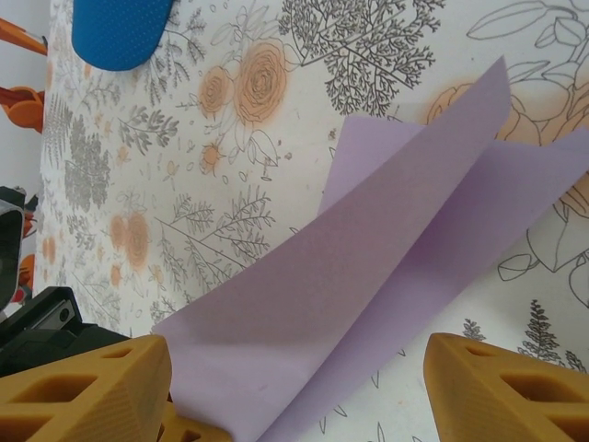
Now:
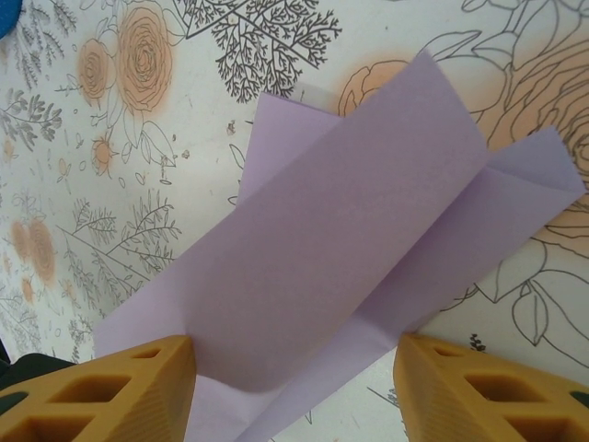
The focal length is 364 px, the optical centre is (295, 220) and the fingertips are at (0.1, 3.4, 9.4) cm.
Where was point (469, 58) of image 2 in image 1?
[539, 81]
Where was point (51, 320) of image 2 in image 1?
[134, 303]
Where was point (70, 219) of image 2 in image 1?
[169, 212]
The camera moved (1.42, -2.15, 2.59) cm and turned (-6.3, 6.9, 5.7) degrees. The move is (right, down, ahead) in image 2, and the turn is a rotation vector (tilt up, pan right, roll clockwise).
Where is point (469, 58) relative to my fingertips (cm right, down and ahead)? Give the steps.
In image 1: (539, 81)
Lens distortion: small
Corrected for the turn = (539, 81) rotated by (6.3, -6.9, -5.7) degrees = (474, 23)
Shift in y = 23 - 58 = -35 px
Pixels from centre = 23 - 220 = -197 px
Depth = (focal length * move down - pixels from centre * move ahead) / shift = (364 * (-2.15) - (-197) * 2.59) / (-35) = (-782.6 - (-510.23)) / (-35) = -272.37 / (-35) = 7.8 cm
Right of the camera = (x - centre x) * depth / focal length = (469 - 295) * 7.8 / 364 = 3.7 cm
Down from the camera = (y - centre y) * depth / focal length = (58 - 220) * 7.8 / 364 = -3.5 cm
From the fingertips = (right, down, depth) - fingertips = (3.7, -3.5, 7.8) - (0.1, 3.4, 9.4) = (3.6, -6.9, -1.6) cm
Between the fingers? no
